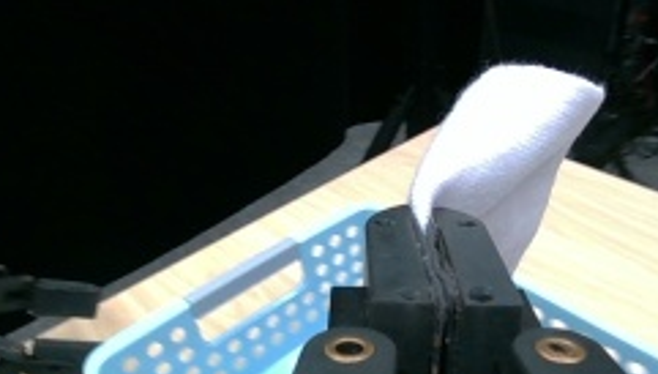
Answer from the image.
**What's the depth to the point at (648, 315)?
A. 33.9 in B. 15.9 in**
B

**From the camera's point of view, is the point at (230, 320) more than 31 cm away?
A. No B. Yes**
B

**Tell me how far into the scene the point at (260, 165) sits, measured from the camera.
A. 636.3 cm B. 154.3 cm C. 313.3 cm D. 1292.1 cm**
B

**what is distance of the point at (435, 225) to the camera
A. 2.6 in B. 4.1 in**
B

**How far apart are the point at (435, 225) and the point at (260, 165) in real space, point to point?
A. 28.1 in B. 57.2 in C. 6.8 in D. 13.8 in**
B

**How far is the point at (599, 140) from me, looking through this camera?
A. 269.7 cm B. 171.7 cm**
B

